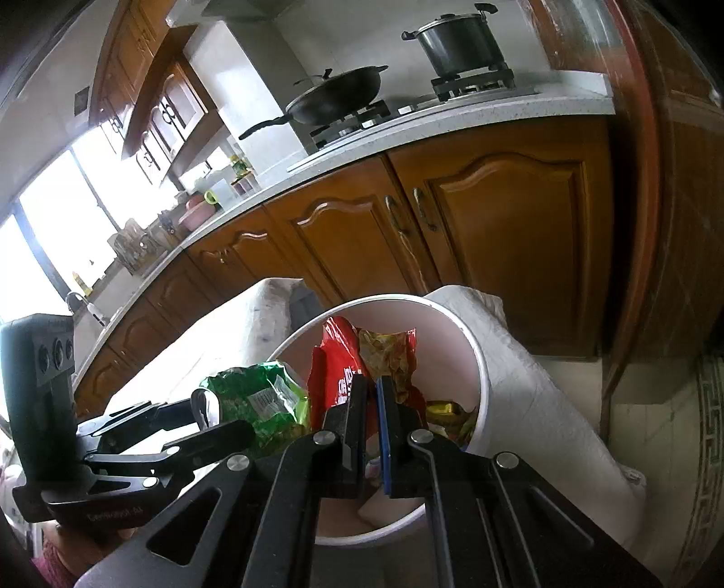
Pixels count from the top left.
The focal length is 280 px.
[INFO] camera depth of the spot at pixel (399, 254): 704 millimetres.
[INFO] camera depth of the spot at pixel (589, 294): 514 millimetres.
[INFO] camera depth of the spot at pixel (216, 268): 1257 millimetres.
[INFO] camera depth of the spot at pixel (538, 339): 699 millimetres.
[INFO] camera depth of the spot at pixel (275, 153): 963 millimetres.
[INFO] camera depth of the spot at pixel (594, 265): 458 millimetres.
